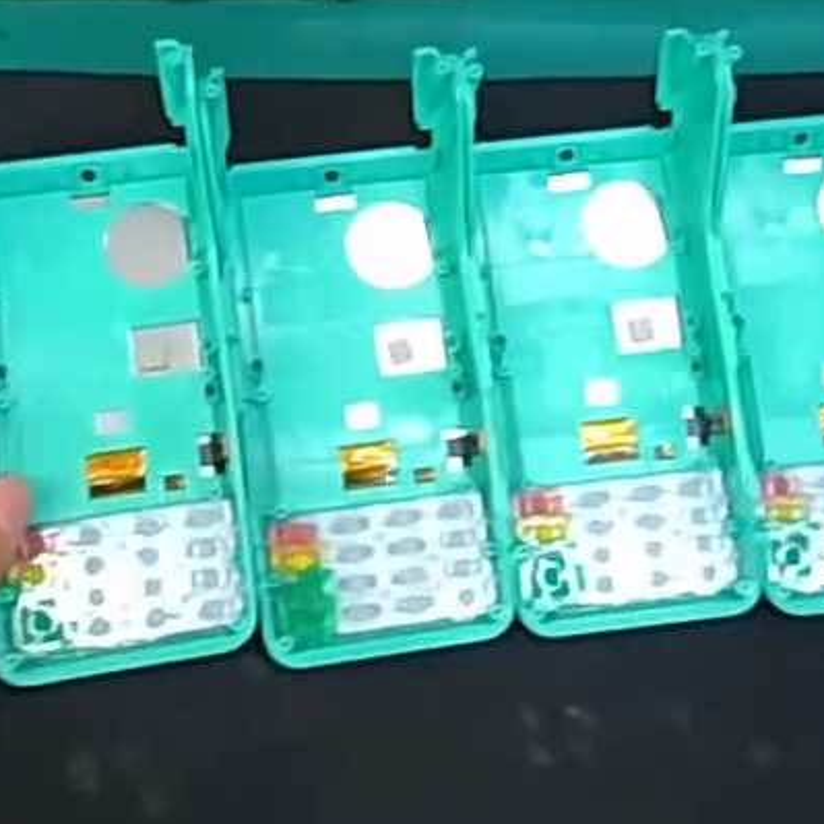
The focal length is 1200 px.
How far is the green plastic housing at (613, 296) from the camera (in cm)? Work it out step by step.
Edge pixels: (666, 35), (700, 621)
True size ≈ 17.6 cm
Size in pixels = √((700 − 666)² + (621 − 35)²) = 587 px
Distance from the camera = focal length × true size / size in pixels = 1200 × 17.6 / 587 = 36.0 cm
